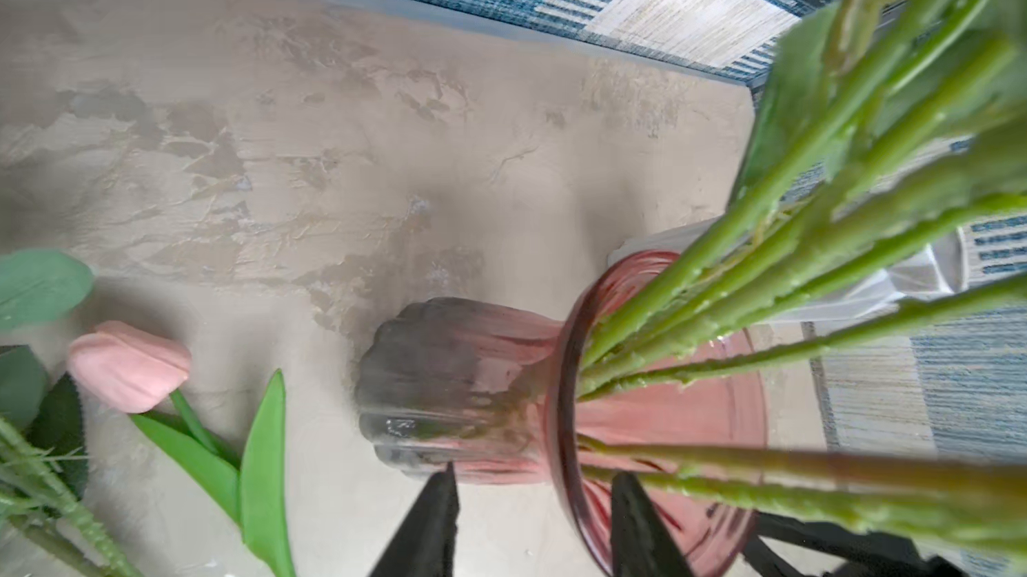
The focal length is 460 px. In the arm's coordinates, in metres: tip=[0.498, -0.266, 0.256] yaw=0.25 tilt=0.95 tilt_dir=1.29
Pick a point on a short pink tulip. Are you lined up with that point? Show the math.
Short pink tulip: at (128, 364)
Where the gripper would land, going straight down: (318, 431)
Offset right in the image ≈ -0.089 m
Offset up in the image ≈ 0.031 m
Image right, in the arm's axes = (cos(yaw), sin(yaw)) = (cos(0.25), sin(0.25)) = (0.969, 0.247)
Image up, in the arm's axes = (-sin(yaw), cos(yaw)) = (-0.247, 0.969)
Move = offset right × image right + offset up × image up = -0.089 × (0.969, 0.247) + 0.031 × (-0.247, 0.969) = (-0.094, 0.008) m
Goal = tip + move = (0.498, -0.266) + (-0.094, 0.008) = (0.404, -0.258) m
Length of the move = √((-0.094)² + 0.008²) = 0.094 m
Lined up (within 0.02 m)? 0.094 ≥ 0.02, so no
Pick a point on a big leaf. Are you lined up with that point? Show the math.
Big leaf: at (32, 284)
Where the gripper would land, going straight down: (318, 431)
Offset right in the image ≈ -0.123 m
Offset up in the image ≈ 0.059 m
Image right, in the arm's axes = (cos(yaw), sin(yaw)) = (cos(0.25), sin(0.25)) = (0.969, 0.247)
Image up, in the arm's axes = (-sin(yaw), cos(yaw)) = (-0.247, 0.969)
Move = offset right × image right + offset up × image up = -0.123 × (0.969, 0.247) + 0.059 × (-0.247, 0.969) = (-0.134, 0.027) m
Goal = tip + move = (0.498, -0.266) + (-0.134, 0.027) = (0.364, -0.239) m
Length of the move = √((-0.134)² + 0.027²) = 0.137 m
Lined up (within 0.02 m)? 0.137 ≥ 0.02, so no
